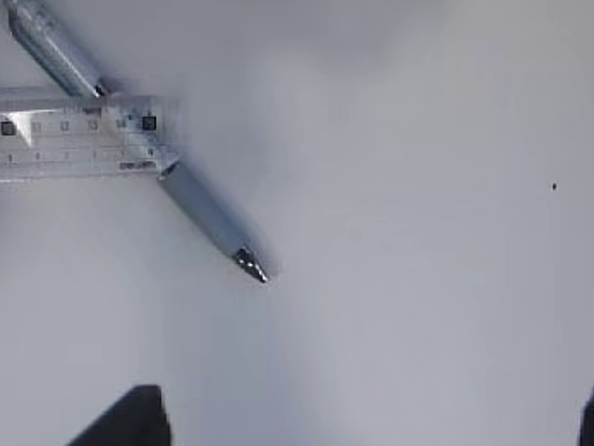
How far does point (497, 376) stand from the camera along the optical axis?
1.084 ft

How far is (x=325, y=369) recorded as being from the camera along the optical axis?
0.33 metres

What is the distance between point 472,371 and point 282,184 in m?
0.11

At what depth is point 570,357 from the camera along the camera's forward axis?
1.077 ft

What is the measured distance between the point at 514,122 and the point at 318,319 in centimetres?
10.9

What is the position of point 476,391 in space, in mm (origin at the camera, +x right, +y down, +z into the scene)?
(72, 68, 331)

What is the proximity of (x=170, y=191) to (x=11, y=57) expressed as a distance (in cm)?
7.7

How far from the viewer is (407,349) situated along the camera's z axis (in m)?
0.33

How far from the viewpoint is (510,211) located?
325 millimetres

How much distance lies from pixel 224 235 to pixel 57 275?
0.07 m

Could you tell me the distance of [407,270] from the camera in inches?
12.94

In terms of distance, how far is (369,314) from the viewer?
1.085ft

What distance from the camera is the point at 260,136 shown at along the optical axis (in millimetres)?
327

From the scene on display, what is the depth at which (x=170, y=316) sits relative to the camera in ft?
1.09

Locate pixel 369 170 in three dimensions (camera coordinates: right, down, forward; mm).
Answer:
(28, -20, 327)

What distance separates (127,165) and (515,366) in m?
0.17

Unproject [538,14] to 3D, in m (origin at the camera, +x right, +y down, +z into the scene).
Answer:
(0.093, -0.081, 0.320)
